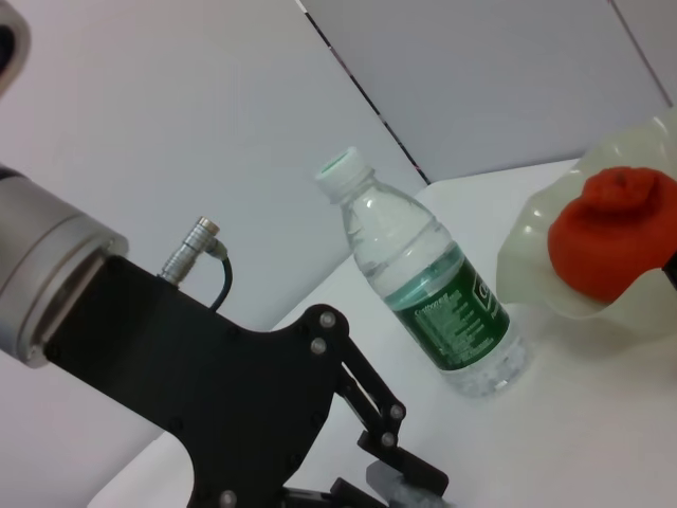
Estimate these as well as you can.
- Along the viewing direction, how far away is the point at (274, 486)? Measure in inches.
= 8.8
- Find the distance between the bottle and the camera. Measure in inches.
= 15.2
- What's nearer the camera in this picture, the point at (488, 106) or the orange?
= orange
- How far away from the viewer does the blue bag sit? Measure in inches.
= no blue bag in view
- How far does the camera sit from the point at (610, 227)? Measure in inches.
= 15.2
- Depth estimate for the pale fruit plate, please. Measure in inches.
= 17.4
